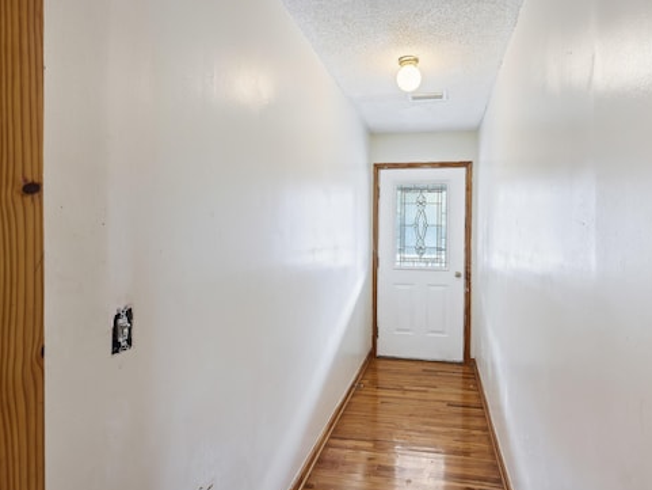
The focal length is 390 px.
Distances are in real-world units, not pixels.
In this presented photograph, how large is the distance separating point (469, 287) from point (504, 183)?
1.90 metres

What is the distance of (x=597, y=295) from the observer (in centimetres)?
83

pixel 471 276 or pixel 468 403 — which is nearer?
pixel 468 403

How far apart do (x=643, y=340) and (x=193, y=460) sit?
1.21m

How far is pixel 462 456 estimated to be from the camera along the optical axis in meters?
2.28

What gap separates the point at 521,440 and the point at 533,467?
8.7 inches

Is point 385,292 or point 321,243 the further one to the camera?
point 385,292

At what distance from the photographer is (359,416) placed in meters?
2.86

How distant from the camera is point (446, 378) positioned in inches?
138

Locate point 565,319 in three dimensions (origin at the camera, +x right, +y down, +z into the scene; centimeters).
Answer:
(69, 21, 105)

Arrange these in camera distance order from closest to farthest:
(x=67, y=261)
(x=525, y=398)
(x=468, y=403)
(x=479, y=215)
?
1. (x=67, y=261)
2. (x=525, y=398)
3. (x=468, y=403)
4. (x=479, y=215)

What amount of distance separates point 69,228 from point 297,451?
67.0 inches

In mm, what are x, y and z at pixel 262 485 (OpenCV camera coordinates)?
(-254, 994, 1672)

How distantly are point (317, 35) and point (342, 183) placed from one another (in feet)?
3.65

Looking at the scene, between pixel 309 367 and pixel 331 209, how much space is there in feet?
3.43

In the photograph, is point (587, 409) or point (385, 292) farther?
point (385, 292)

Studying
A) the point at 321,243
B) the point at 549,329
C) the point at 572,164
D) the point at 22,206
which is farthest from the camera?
the point at 321,243

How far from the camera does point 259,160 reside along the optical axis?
159cm

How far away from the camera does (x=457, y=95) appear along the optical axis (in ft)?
9.30

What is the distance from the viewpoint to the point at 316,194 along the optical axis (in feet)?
7.69

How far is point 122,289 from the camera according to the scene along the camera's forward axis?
0.95m

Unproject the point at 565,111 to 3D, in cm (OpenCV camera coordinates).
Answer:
(71, -39, 107)

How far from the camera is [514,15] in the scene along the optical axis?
1.76m
